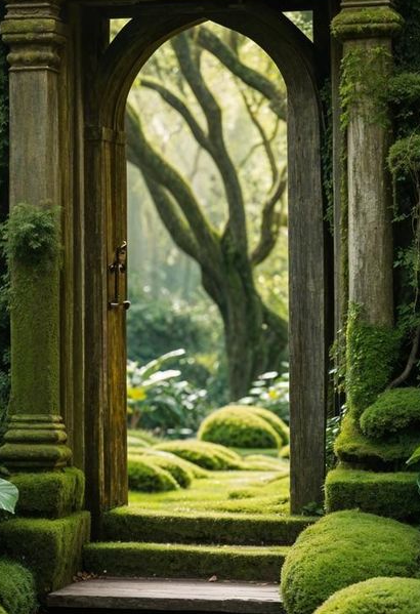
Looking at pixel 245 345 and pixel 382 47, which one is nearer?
pixel 382 47

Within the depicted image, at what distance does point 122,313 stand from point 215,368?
15.0 meters

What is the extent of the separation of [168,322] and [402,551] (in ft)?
64.8

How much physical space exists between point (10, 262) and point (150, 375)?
10.4 metres

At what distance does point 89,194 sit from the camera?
9332 mm

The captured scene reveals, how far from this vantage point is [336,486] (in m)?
7.96

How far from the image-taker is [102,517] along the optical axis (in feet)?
30.1

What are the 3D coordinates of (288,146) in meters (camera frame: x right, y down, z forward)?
(0.52, -1.07, 9.30)

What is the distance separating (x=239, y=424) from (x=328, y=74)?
7438 millimetres

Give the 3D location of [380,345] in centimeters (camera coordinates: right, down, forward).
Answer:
(100, 23, 821)

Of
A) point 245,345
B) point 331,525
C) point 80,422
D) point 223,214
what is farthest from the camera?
point 223,214

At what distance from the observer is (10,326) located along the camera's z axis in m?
8.61

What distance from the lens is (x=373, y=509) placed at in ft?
25.7

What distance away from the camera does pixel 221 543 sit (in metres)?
9.08

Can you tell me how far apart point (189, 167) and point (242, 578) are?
4152 centimetres

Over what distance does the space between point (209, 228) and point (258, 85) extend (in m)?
1.98

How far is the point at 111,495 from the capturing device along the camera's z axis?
30.7 ft

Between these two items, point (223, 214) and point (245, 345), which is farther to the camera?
point (223, 214)

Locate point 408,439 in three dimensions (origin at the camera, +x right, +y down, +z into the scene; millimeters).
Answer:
(1122, 748, 7934)

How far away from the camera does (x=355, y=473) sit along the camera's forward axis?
8.03m

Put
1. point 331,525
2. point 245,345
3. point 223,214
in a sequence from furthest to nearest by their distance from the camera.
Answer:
point 223,214, point 245,345, point 331,525

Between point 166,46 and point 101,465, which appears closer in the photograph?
point 101,465

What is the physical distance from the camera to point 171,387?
19332 millimetres
